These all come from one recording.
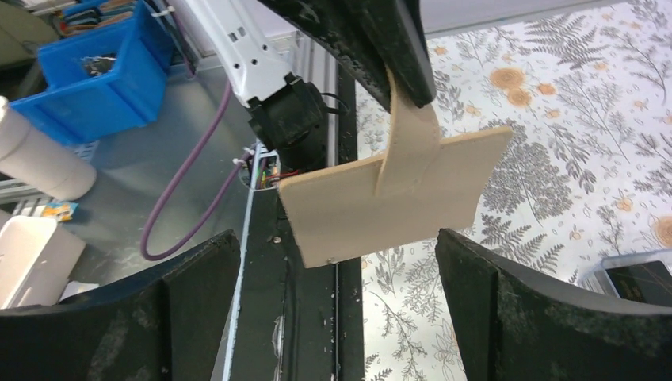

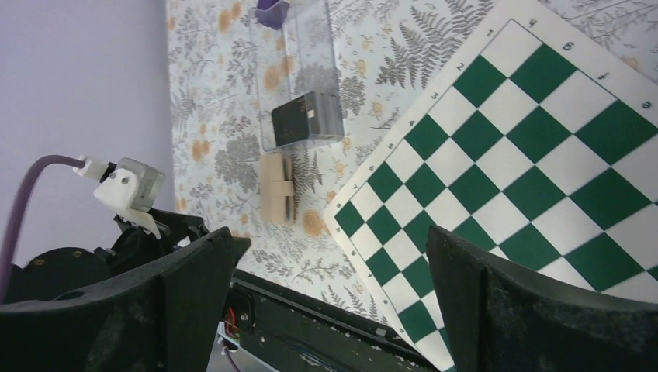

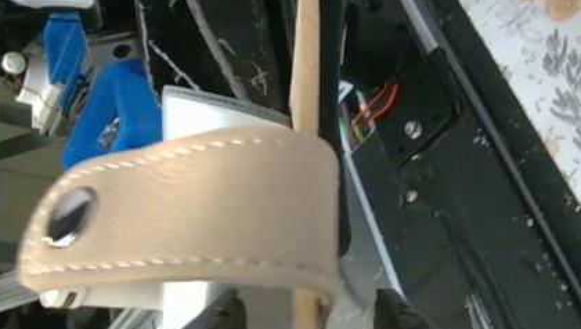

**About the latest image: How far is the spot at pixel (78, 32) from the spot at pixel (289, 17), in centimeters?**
92.8

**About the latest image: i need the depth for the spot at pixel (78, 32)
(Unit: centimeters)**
99.9

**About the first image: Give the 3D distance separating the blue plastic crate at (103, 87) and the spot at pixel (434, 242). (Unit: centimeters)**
55.9

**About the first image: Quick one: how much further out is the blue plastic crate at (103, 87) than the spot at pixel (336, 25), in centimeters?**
45.1

